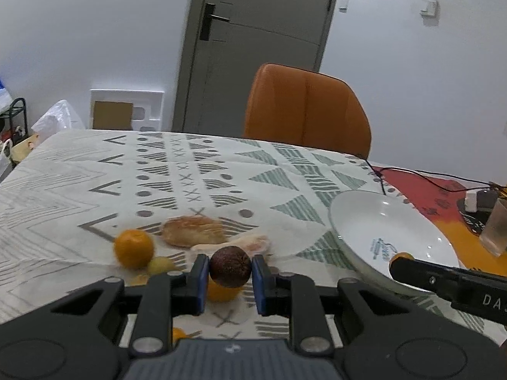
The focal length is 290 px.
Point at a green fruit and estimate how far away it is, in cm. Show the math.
Location: (161, 265)
Endpoints: (147, 267), (173, 262)
Apparent size = √((173 - 147)² + (267 - 262)²) = 26 px
Actual size ≈ 2.3 cm
Distance from the camera = focal length · actual size / apparent size = 290 · 2.3 / 26 = 25.7 cm
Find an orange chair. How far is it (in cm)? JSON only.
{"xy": [306, 114], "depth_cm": 87.5}
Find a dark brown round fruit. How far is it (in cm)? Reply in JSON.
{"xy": [229, 266], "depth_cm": 13.4}
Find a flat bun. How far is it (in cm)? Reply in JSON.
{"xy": [192, 231], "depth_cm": 29.6}
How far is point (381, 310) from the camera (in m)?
0.08
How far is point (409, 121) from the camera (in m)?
1.02
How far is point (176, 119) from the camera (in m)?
1.71
